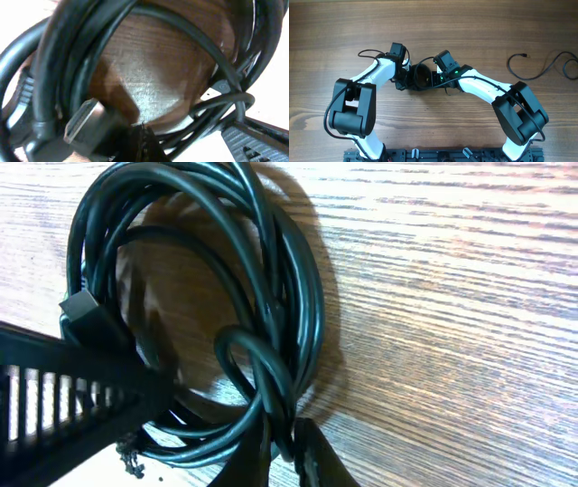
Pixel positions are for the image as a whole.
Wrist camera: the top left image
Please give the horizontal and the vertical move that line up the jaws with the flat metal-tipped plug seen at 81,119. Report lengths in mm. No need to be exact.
left 25, up 31
